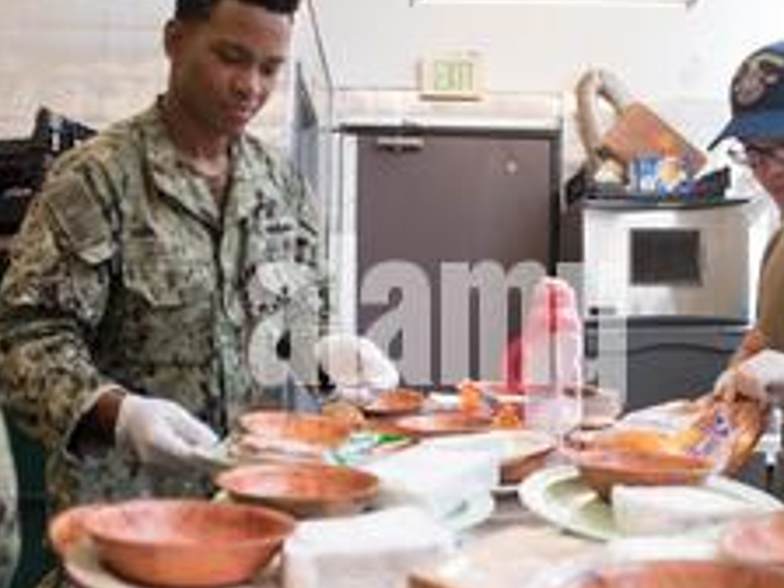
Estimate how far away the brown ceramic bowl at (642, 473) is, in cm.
129.4
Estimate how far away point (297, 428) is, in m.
1.624
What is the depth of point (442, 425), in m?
1.883
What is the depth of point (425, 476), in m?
1.233
